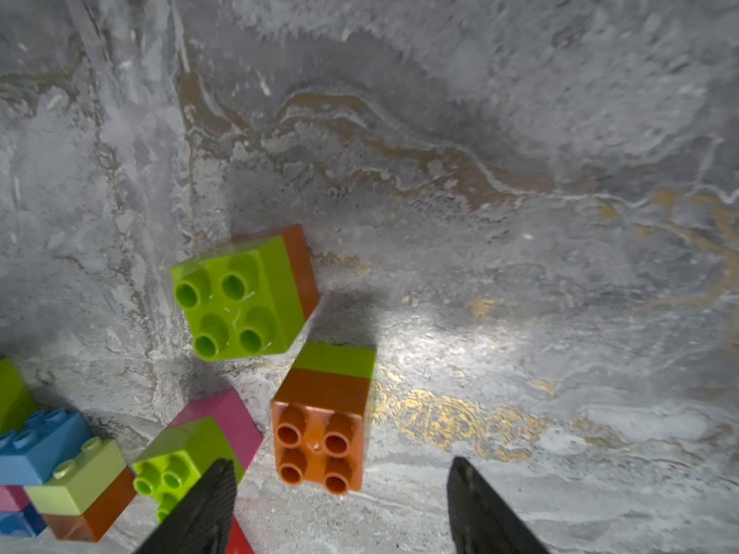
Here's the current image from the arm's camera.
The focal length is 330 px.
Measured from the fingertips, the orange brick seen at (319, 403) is 2.3 cm away.
